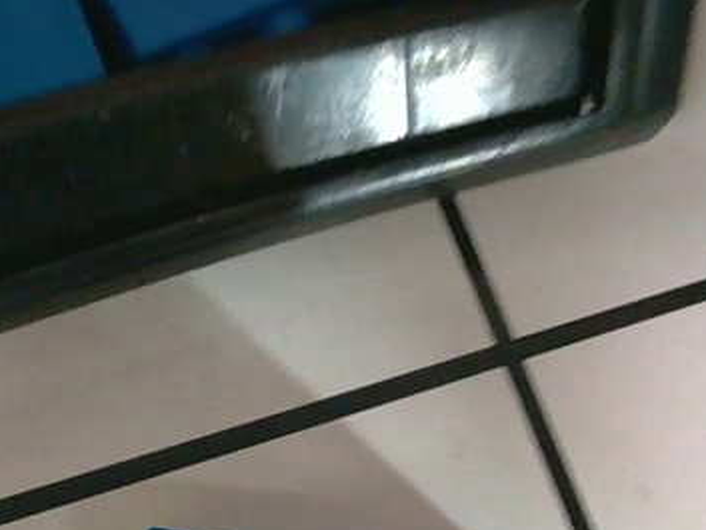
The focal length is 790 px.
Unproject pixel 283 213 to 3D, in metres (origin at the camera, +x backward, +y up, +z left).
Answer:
(-0.111, 0.007, 0.010)

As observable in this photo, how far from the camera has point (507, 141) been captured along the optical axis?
0.120 meters

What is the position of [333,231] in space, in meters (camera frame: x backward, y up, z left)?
(-0.145, 0.006, 0.004)

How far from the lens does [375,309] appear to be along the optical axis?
0.461ft

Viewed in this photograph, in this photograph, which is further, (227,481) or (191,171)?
(227,481)

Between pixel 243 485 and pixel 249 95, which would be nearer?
pixel 249 95

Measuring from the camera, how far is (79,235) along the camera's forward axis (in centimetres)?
10.0

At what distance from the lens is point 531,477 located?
13.5 cm

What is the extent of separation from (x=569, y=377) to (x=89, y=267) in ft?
0.281

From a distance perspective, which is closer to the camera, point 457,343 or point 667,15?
point 667,15

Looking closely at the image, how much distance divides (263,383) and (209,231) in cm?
3.6

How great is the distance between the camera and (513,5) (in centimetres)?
11.2

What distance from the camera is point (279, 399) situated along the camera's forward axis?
13.2 centimetres

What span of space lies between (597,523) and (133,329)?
0.085 metres

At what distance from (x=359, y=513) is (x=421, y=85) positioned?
6.8 cm

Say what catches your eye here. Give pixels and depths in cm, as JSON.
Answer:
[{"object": "black tray", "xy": [249, 123], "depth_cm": 10.4}]

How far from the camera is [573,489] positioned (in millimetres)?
136

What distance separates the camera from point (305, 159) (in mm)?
109
